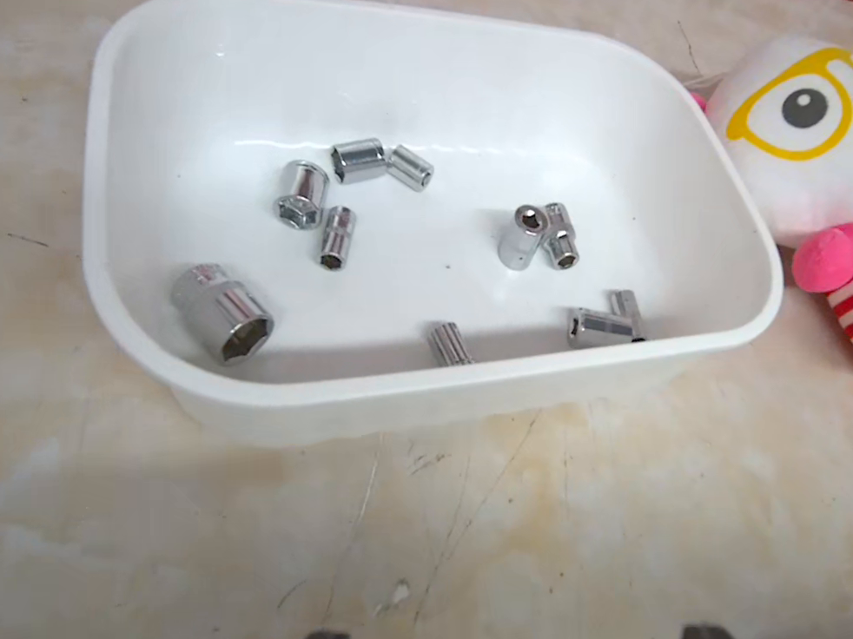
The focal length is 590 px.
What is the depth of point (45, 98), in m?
0.251
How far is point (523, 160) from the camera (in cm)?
31.8
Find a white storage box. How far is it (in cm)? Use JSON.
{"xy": [234, 75], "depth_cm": 24.2}
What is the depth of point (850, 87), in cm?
30.0
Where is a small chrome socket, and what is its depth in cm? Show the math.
Position in the image: (518, 245)
Opposite edges: (506, 265), (539, 208)
Apparent span = √((539 - 506)² + (265 - 208)²) = 66 px
Physical span ≈ 2.9 cm
Distance from the camera = focal length · physical span / apparent span = 590 · 2.9 / 66 = 25.9 cm
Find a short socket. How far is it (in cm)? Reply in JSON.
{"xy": [228, 321], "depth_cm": 20.3}
